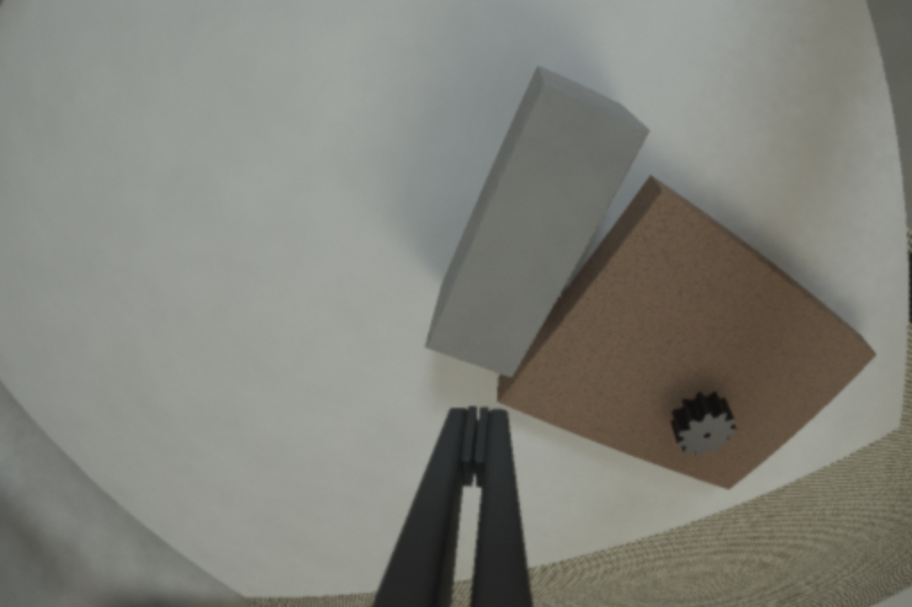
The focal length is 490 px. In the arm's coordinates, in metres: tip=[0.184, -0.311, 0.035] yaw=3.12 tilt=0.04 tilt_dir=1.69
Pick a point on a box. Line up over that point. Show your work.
Box: at (683, 340)
Where the gripper would land: (497, 233)
Gap right in the image: about 0.121 m
Gap up in the image: about -0.095 m
Image right, in the arm's axes = (cos(yaw), sin(yaw)) = (cos(3.12), sin(3.12)) = (-1.000, 0.022)
Image up, in the arm's axes = (-sin(yaw), cos(yaw)) = (-0.022, -1.000)
Move = gap right * image right + gap up * image up = 0.121 * (-1.000, 0.022) + (-0.095) * (-0.022, -1.000) = (-0.119, 0.098) m
New position = tip + move = (0.184, -0.311) + (-0.119, 0.098) = (0.065, -0.213) m
Distance to move = sqrt((-0.119)^2 + 0.098^2) = 0.154 m
Lined up before the move (within 0.02 m)? 0.154 >= 0.02, so no
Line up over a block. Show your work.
Block: at (533, 219)
Where the gripper would land: (497, 233)
Gap right in the image: about 0.017 m
Gap up in the image: about 0.007 m
Image right, in the arm's axes = (cos(yaw), sin(yaw)) = (cos(3.12), sin(3.12)) = (-1.000, 0.022)
Image up, in the arm's axes = (-sin(yaw), cos(yaw)) = (-0.022, -1.000)
Move = gap right * image right + gap up * image up = 0.017 * (-1.000, 0.022) + 0.007 * (-0.022, -1.000) = (-0.017, -0.007) m
New position = tip + move = (0.184, -0.311) + (-0.017, -0.007) = (0.167, -0.318) m
Distance to move = sqrt((-0.017)^2 + (-0.007)^2) = 0.018 m
Lined up before the move (within 0.02 m)? 0.018 < 0.02, so yes
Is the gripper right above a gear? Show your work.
Gear: at (702, 424)
Where the gripper would land: (497, 233)
Gap right in the image: about 0.143 m
Gap up in the image: about -0.154 m
Image right, in the arm's axes = (cos(yaw), sin(yaw)) = (cos(3.12), sin(3.12)) = (-1.000, 0.022)
Image up, in the arm's axes = (-sin(yaw), cos(yaw)) = (-0.022, -1.000)
Move = gap right * image right + gap up * image up = 0.143 * (-1.000, 0.022) + (-0.154) * (-0.022, -1.000) = (-0.140, 0.157) m
New position = tip + move = (0.184, -0.311) + (-0.140, 0.157) = (0.044, -0.154) m
Distance to move = sqrt((-0.140)^2 + 0.157^2) = 0.210 m
Lined up (within 0.02 m)? 0.210 >= 0.02, so no
